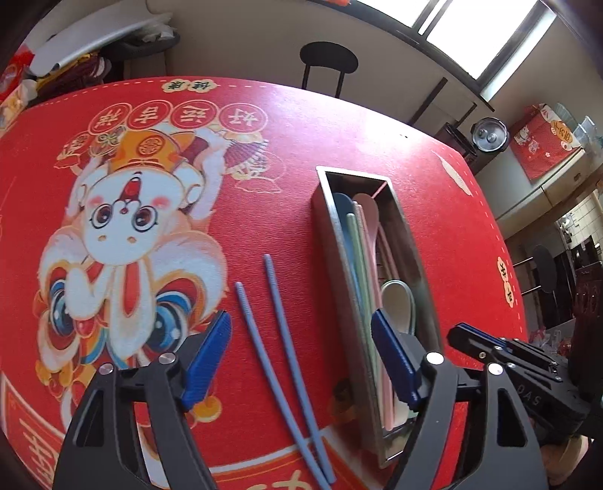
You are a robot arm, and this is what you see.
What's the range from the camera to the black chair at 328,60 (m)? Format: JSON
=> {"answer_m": 0.645}
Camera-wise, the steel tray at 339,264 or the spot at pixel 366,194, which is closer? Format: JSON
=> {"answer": "steel tray at 339,264"}
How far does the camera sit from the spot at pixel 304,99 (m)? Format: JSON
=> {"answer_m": 0.360}
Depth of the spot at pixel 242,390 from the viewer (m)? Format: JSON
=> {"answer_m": 0.155}
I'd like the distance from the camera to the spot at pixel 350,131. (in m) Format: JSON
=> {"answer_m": 0.353}
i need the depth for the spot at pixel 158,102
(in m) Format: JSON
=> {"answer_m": 0.257}
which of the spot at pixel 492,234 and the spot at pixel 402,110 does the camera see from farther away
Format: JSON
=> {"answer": "spot at pixel 402,110"}
